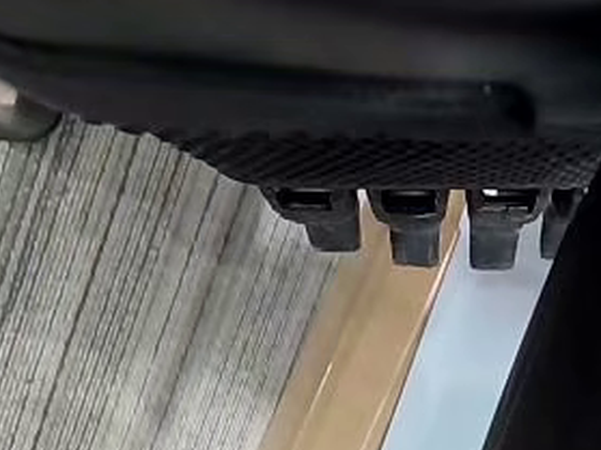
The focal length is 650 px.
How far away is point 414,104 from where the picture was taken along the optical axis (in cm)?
7.0

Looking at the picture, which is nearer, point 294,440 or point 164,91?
point 164,91

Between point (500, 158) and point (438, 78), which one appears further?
point (500, 158)

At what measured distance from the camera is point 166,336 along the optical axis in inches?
23.63

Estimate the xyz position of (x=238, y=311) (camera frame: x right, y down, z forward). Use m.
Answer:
(-0.053, 0.077, 0.605)

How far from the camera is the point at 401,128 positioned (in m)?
0.075

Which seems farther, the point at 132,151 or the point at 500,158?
the point at 132,151

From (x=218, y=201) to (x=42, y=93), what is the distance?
512 mm

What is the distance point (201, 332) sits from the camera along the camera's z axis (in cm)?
60.3

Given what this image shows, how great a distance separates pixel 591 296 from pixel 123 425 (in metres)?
0.591

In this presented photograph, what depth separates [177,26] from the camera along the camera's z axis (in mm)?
64

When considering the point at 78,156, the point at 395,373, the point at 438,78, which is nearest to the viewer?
the point at 438,78

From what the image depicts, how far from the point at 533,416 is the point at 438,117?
40 millimetres

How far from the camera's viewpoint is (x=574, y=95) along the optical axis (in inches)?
2.56

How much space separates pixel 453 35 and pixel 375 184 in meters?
0.050

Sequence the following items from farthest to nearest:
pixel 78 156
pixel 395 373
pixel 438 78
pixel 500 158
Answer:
pixel 78 156
pixel 395 373
pixel 500 158
pixel 438 78

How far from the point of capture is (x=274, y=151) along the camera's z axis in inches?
3.84

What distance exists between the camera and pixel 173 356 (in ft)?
1.978

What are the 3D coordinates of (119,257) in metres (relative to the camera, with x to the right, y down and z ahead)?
(-0.140, 0.029, 0.586)

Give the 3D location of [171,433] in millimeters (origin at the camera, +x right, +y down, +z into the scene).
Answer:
(-113, 188, 616)

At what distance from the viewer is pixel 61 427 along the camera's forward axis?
60.1cm

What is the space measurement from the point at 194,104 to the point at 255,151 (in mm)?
22

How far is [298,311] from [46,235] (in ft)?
0.664
